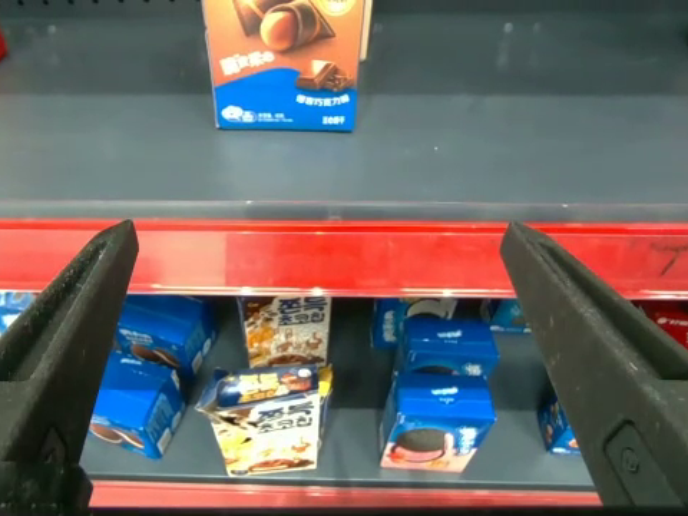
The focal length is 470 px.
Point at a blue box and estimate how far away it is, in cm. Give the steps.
Location: (285, 65)
Edge pixels: (209, 65), (359, 65)
Size in the image = 359 - 209 = 150 px
Real size ~ 8.1 cm
Distance = focal length * real size / size in the image = 470 * 8.1 / 150 = 25.4 cm
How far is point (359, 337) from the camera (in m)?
0.628
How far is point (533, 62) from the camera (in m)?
0.348
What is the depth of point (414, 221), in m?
0.234
